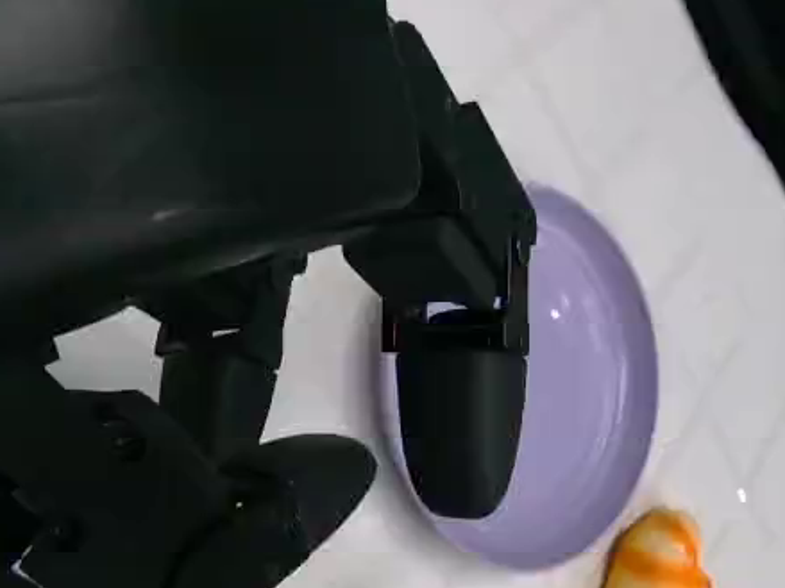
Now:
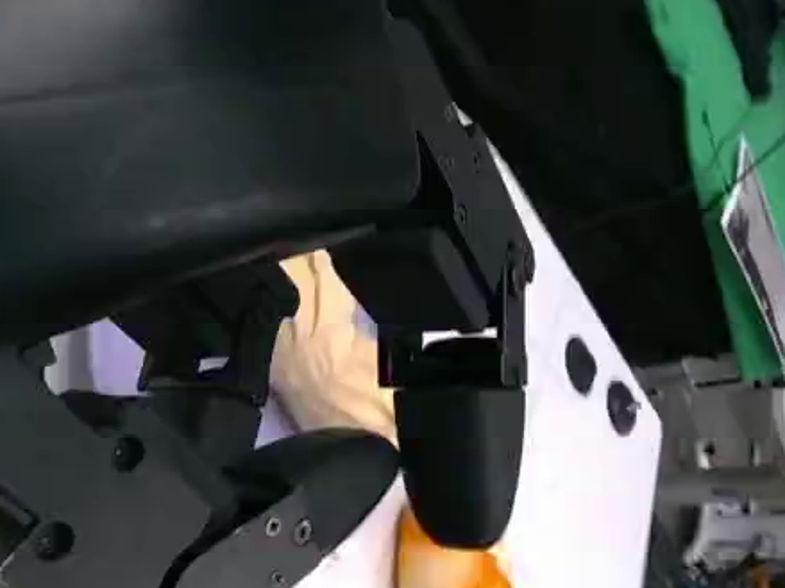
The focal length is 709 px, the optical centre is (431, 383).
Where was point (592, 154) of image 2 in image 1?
out of view
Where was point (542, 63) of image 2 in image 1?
out of view
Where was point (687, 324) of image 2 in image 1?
out of view
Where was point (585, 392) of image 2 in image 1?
out of view
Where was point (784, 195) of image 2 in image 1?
out of view
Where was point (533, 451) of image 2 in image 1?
[759, 502]
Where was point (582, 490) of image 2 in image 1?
out of view
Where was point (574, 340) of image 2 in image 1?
out of view
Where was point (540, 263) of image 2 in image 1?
out of view
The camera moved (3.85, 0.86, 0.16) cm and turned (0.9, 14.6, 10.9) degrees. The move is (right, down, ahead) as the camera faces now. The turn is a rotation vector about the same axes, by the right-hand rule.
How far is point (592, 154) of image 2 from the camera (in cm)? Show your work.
Same point in image 1: out of view, so can't triangulate
Estimated depth ≈ 88.6 cm
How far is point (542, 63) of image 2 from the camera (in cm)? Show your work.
Same point in image 1: out of view, so can't triangulate
Estimated depth ≈ 82.8 cm
